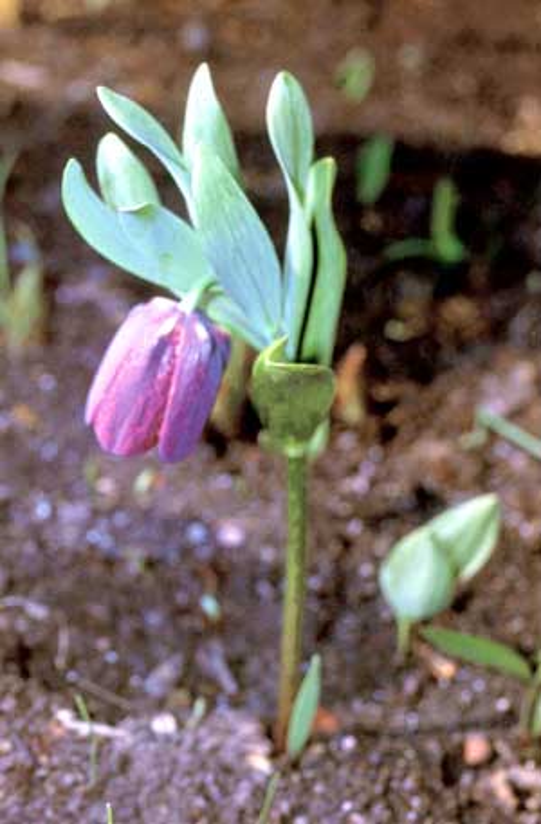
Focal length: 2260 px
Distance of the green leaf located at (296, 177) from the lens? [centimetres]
49.5 cm
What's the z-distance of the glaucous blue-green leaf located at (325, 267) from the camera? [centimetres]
49.6 cm
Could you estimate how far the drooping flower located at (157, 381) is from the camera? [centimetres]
48.0 cm
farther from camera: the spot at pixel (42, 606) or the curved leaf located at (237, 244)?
The spot at pixel (42, 606)
